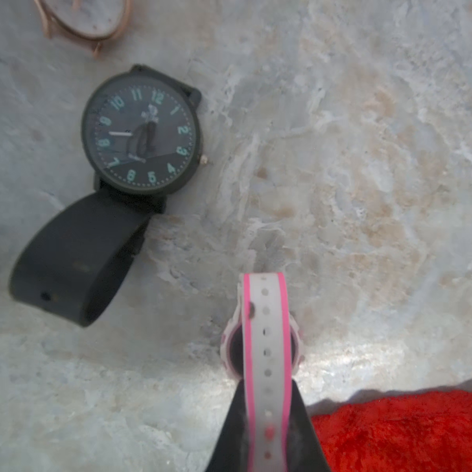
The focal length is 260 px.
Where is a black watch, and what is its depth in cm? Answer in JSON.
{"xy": [140, 123], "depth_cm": 9.3}
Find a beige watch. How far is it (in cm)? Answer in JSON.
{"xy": [90, 22], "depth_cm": 8.8}
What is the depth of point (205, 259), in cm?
11.0
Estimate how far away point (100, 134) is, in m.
0.091
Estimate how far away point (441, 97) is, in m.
0.108
